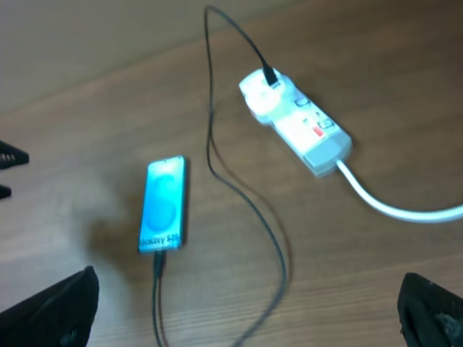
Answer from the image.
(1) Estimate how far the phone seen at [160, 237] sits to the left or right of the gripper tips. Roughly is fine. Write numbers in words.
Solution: thirteen centimetres left
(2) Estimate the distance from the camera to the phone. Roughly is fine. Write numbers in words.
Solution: forty-four centimetres
